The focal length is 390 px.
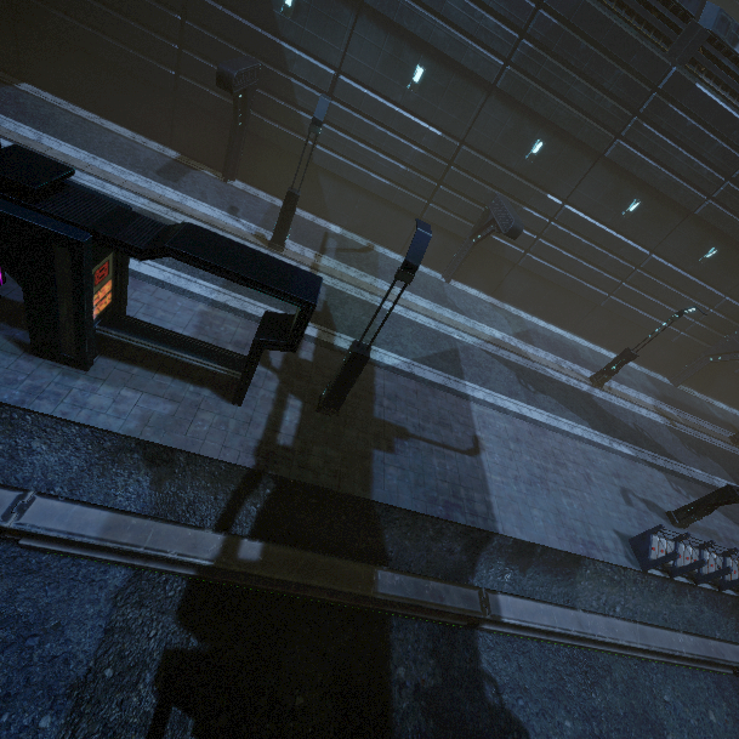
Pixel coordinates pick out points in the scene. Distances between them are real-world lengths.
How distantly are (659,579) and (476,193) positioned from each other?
55.7ft

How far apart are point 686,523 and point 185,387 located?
1807cm

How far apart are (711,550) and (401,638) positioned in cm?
1361

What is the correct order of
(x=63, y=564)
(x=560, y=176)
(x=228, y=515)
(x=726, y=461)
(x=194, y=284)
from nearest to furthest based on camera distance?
(x=63, y=564), (x=228, y=515), (x=194, y=284), (x=560, y=176), (x=726, y=461)

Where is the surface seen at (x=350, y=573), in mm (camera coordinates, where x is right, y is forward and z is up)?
(-431, 8728, -4531)

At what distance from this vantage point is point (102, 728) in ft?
20.4

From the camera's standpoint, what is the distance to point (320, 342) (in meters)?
13.1

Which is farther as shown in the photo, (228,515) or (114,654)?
(228,515)

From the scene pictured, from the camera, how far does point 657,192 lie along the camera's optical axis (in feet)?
60.6

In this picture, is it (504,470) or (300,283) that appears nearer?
(300,283)

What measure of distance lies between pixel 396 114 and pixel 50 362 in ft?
51.4

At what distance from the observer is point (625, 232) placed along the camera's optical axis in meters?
19.8

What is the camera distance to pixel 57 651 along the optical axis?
21.6 ft

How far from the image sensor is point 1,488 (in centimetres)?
710

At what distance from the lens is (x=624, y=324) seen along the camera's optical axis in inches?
933

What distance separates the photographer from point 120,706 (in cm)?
646

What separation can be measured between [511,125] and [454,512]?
16.4 meters

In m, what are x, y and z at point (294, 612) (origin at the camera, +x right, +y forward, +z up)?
(-1.61, 8.42, -5.18)

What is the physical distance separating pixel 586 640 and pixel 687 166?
20.0 metres

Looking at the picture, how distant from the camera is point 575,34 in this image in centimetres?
1460

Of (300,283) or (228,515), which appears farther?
(228,515)

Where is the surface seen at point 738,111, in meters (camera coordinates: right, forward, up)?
(15.88, 16.35, 11.13)

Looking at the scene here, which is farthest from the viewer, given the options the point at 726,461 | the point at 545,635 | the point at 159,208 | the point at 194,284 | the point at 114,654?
the point at 726,461
